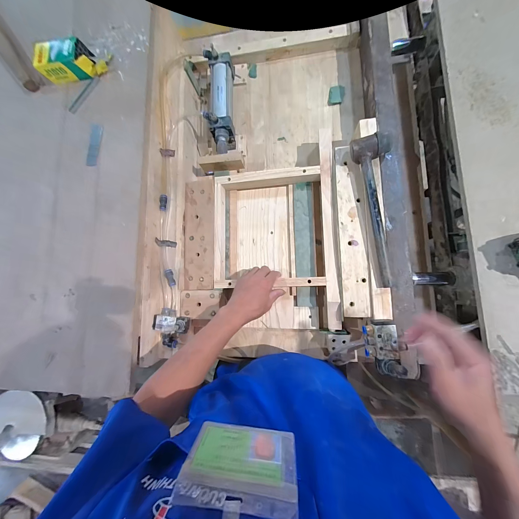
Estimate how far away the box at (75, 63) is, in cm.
54.2
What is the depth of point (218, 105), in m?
0.58
